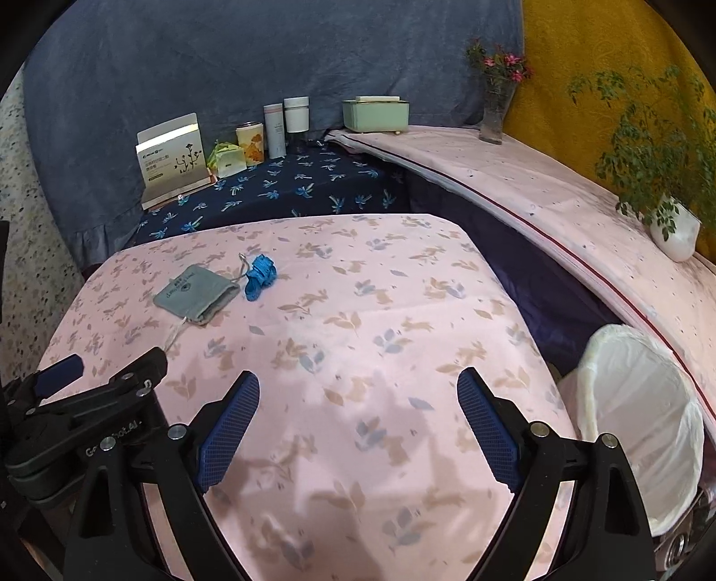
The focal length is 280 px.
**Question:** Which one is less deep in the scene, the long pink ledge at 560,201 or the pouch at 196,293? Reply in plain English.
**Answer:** Between the pouch at 196,293 and the long pink ledge at 560,201, the nearer to the camera turns out to be the pouch.

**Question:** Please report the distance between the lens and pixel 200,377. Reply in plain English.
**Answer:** As far as I can tell, pixel 200,377 is 8.2 inches from the camera.

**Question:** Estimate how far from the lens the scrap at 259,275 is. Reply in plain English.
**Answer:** The range from the camera to the scrap at 259,275 is 11.2 inches.

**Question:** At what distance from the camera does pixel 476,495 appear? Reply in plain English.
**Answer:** Along the camera's viewing axis, pixel 476,495 is 5.6 inches out.

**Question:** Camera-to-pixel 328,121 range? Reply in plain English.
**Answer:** The camera is separated from pixel 328,121 by 31.9 inches.

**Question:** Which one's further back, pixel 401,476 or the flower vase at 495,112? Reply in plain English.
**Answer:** From the camera's viewpoint, the farther of pixel 401,476 and the flower vase at 495,112 is the flower vase at 495,112.

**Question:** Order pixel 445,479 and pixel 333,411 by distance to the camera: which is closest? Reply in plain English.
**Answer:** Pixel 445,479 and pixel 333,411 differ in depth, and the closer of them is pixel 445,479.

